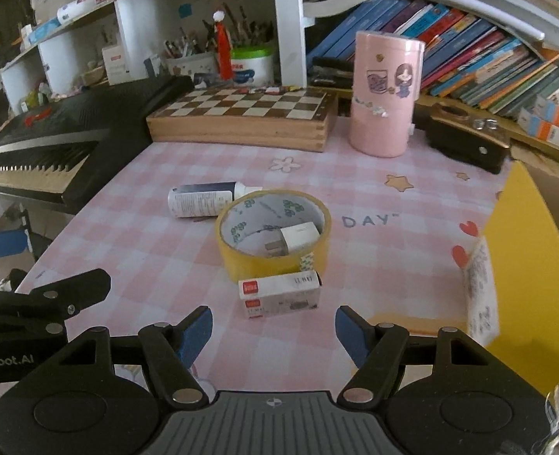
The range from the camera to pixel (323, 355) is 0.186 m.
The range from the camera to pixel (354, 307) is 0.213 m.
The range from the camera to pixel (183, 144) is 0.426 m.
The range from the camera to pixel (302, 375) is 0.176 m.
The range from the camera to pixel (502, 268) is 0.151 m.
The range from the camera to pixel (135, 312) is 0.216 m.
